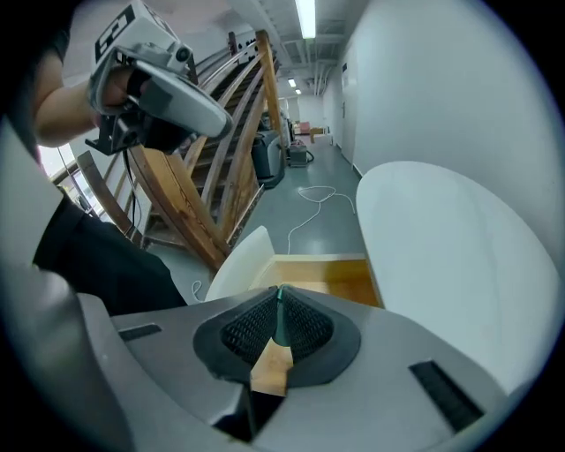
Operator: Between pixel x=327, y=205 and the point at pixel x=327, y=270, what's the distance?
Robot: Roughly 1.27m
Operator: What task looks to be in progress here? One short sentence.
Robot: Someone seems to be handling a small wooden piece with a gripper.
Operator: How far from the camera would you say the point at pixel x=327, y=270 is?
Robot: Roughly 0.27m
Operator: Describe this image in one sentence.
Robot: A fisheye wrist view shows a gripper holding a small light wooden piece near a white-topped surface, with a person's arm holding a second device on the left and a long corridor with wooden stairs behind.
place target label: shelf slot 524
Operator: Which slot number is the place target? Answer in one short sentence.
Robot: The place target is slot 524.
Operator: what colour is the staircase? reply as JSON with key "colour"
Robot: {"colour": "brown"}
